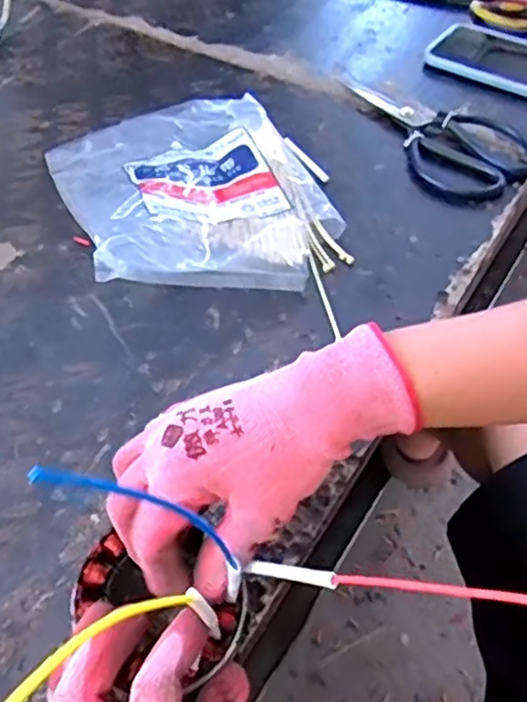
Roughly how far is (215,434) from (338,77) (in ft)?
1.567

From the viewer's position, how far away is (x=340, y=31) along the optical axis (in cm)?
70.9

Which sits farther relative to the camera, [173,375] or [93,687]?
[173,375]

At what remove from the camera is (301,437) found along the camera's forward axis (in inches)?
11.44

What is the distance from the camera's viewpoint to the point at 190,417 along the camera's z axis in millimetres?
311

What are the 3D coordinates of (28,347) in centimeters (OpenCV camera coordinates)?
(-17.0, -0.3, 46.0)

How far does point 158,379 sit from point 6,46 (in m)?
0.494

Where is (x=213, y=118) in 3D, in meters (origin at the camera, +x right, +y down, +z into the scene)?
(-0.047, -0.217, 0.597)

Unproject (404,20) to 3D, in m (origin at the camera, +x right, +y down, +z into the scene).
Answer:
(0.154, -0.367, 0.723)

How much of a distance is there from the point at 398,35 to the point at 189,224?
0.381 m

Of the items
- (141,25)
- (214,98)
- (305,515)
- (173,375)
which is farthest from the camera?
(141,25)

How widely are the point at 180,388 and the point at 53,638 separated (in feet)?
0.547

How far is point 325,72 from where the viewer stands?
2.145 feet

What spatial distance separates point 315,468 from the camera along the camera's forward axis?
29.7 centimetres

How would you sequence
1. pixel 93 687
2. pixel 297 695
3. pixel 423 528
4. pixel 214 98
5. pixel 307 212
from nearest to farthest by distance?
pixel 93 687 < pixel 307 212 < pixel 214 98 < pixel 297 695 < pixel 423 528

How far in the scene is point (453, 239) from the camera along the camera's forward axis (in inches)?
20.40

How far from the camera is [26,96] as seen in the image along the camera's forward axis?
64.3 centimetres

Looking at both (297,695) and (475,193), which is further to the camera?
(297,695)

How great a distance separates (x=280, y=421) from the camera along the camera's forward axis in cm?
29.2

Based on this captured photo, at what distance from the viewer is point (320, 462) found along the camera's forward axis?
29.6 centimetres

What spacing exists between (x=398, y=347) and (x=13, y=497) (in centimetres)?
24.9

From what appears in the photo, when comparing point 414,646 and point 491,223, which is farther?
point 414,646

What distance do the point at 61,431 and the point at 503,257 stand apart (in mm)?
840
